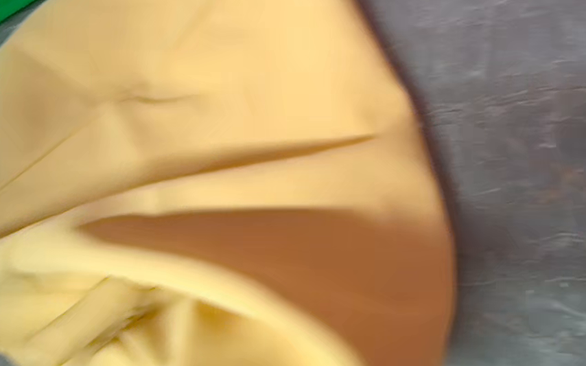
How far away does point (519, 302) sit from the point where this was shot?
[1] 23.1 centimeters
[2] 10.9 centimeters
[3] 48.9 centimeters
[1]
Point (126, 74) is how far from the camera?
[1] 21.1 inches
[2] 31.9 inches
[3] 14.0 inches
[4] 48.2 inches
[3]
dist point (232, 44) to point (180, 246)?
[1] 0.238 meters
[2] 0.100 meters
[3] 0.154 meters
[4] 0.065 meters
[3]
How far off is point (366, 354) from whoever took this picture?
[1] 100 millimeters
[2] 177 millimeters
[2]
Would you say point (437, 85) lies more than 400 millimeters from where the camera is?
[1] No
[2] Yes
[1]
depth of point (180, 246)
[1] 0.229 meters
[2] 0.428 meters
[1]
